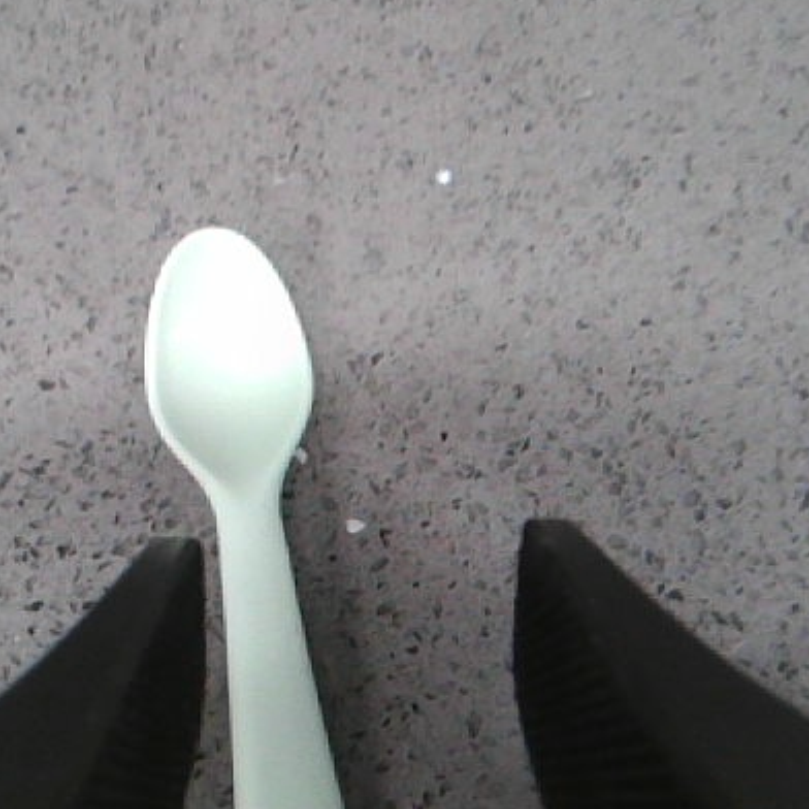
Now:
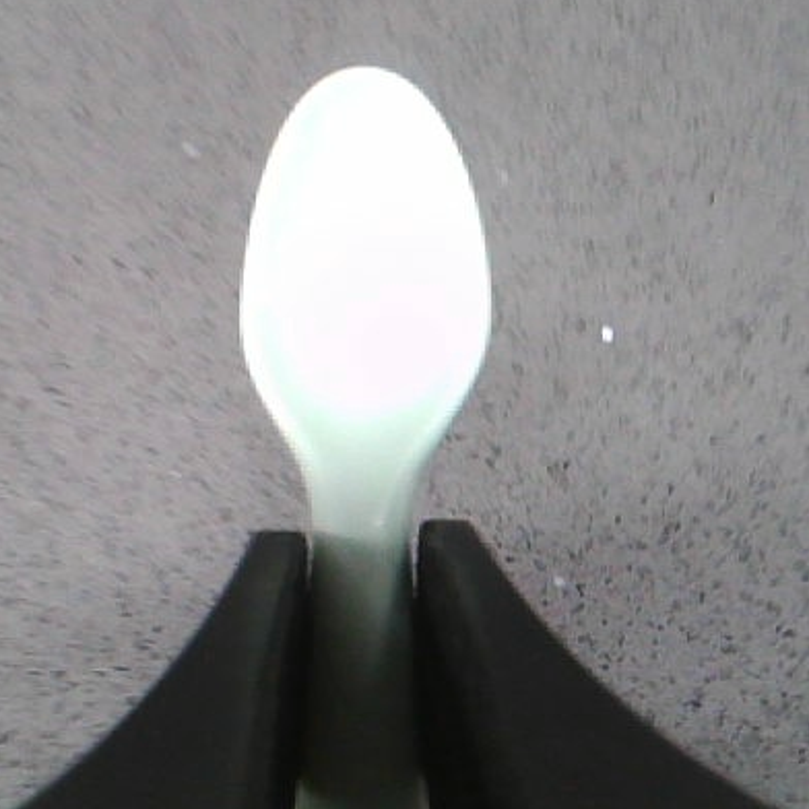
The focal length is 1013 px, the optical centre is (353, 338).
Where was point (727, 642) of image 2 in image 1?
hidden
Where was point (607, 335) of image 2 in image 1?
[444, 178]
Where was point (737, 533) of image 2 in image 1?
[608, 455]
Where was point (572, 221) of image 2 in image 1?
[403, 16]
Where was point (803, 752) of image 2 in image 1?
hidden
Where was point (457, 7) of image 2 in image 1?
out of view
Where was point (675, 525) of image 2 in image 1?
[524, 444]
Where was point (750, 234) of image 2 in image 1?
[643, 41]
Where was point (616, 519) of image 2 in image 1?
[441, 436]
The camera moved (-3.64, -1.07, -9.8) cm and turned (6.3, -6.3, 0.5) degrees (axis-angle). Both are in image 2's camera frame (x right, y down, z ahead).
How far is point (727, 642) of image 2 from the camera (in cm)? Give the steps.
Same point in image 1: hidden, so can't triangulate
Depth ≈ 28.2 cm
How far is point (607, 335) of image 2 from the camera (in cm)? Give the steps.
Same point in image 1: (444, 178)
Lens distortion: small
With the camera's turn undone = (444, 178) rotated by (-6.3, 6.3, -0.5) degrees = (555, 288)
Disparity in x = 555 − 607 = -52 px
Pixels from centre = 555 − 353 = 202 px
Depth = (focal length × move right − pixels from centre × move ahead) / disparity = (1013 × (-3.64) − 202 × (-9.8)) / (-52) = (-3687.32 − (-1979.6)) / (-52) = -1707.72 / (-52) = 32.8 cm
